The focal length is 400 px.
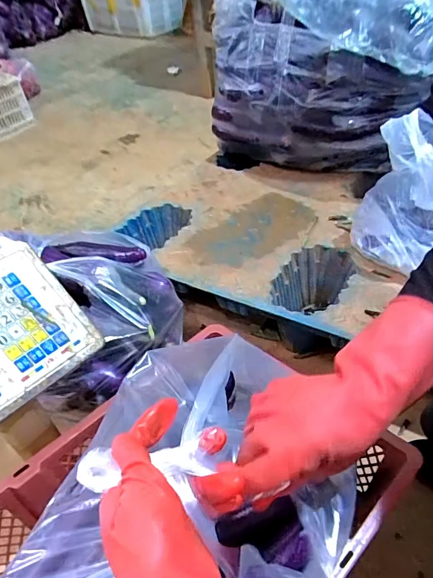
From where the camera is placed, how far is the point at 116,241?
69.1 centimetres

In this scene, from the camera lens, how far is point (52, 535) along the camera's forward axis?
1.088ft

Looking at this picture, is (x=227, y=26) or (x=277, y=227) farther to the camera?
(x=227, y=26)

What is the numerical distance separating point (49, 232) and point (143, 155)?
1.647 ft

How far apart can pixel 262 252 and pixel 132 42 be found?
2.058 metres

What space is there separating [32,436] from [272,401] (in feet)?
1.296

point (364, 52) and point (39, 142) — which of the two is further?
point (39, 142)

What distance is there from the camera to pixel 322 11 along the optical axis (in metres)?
0.959

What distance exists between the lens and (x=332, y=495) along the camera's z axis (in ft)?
0.958

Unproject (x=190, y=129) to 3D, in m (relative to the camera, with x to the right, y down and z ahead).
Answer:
(-0.093, -0.596, 1.777)

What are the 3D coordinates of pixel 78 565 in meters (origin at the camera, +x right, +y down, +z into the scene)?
(-0.116, 0.231, 0.303)

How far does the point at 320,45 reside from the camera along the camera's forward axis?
3.174 ft

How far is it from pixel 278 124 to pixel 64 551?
3.337 ft

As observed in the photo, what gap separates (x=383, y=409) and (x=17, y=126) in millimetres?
1859

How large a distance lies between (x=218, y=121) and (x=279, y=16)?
254mm

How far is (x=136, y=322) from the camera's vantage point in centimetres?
60.2

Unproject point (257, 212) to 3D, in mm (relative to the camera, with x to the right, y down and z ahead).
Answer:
(102, -163, 999)

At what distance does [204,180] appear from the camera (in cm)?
116.5

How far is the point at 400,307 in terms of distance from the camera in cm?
29.9

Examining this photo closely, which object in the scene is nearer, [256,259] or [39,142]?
[256,259]

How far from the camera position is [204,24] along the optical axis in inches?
71.71

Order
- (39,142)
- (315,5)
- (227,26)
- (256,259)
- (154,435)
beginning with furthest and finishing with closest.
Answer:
(39,142)
(227,26)
(315,5)
(256,259)
(154,435)

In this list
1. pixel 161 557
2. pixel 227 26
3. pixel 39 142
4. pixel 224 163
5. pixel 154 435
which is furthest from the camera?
pixel 39 142
